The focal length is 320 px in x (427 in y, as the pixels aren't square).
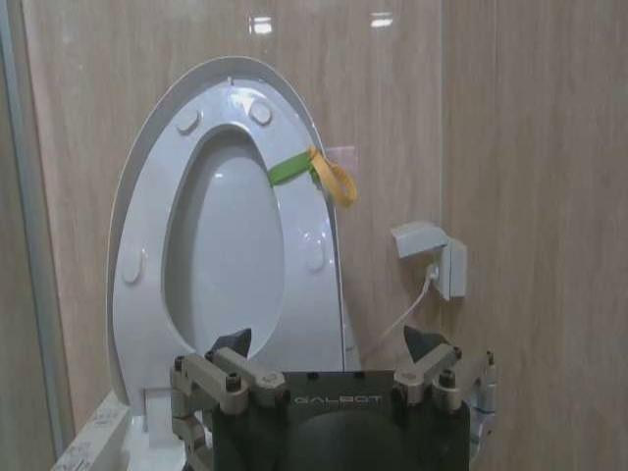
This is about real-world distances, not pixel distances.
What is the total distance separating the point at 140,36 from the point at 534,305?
1.00 metres

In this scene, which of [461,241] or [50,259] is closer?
[461,241]

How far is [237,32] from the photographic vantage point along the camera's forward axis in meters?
0.83

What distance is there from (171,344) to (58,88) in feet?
2.36

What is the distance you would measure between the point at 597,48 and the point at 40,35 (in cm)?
118.7

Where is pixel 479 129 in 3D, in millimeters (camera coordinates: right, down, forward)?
(338, -169, 648)

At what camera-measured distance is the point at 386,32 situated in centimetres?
82.8

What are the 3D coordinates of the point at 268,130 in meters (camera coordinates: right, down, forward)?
(-0.080, -0.142, 0.555)

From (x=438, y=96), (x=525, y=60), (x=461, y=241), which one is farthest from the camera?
(x=438, y=96)

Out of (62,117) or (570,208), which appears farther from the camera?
(62,117)

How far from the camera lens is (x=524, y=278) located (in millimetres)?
518

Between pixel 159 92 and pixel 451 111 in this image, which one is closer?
pixel 451 111

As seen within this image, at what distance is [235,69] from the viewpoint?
1.986ft

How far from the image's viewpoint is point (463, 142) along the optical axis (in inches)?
28.24

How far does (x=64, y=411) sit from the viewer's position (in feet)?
3.00

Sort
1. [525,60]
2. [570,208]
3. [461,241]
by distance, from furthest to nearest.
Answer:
[461,241] > [525,60] > [570,208]

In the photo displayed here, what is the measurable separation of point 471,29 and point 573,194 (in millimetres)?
386

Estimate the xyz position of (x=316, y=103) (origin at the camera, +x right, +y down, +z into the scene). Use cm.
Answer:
(0.5, -27.0, 84.6)

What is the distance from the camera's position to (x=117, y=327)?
1.706 ft

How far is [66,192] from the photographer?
0.88 meters

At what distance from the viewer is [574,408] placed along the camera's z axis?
0.42 metres

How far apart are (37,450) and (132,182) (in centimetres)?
79.9

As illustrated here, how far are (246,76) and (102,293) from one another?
0.65m
